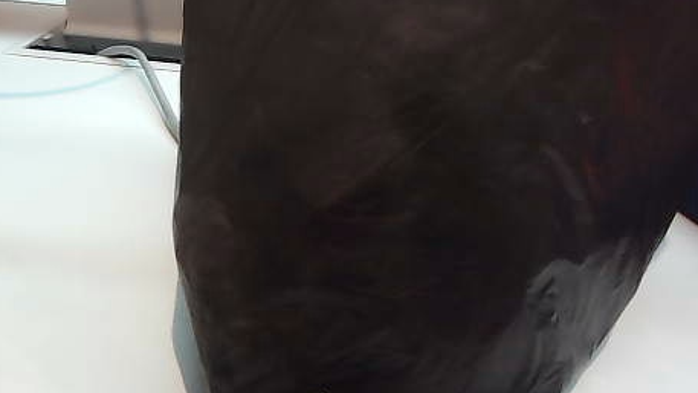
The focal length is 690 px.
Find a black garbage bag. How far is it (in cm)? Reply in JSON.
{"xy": [457, 100], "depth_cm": 20.8}
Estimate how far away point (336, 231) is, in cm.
21.9
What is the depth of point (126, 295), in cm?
34.1
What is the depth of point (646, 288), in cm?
35.6
